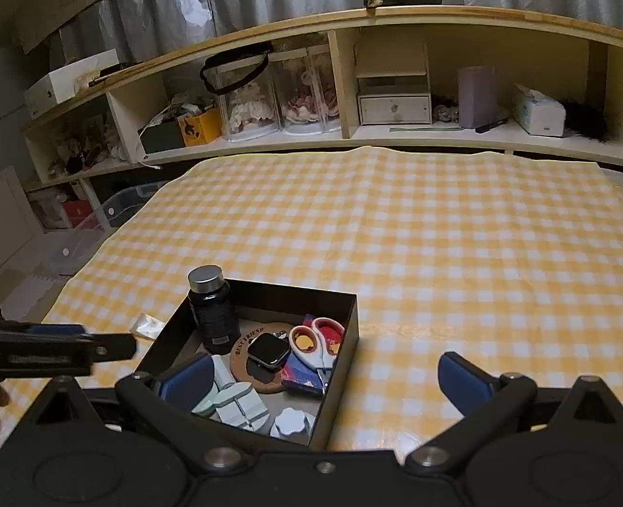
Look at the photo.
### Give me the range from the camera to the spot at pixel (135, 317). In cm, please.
48.3 cm

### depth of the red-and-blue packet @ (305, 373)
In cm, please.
34.7 cm

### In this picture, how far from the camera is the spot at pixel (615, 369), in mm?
272 mm

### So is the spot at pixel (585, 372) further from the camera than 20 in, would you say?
No

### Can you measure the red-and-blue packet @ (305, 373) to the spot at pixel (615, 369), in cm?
35.6 cm

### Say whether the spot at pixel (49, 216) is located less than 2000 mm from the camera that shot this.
Yes

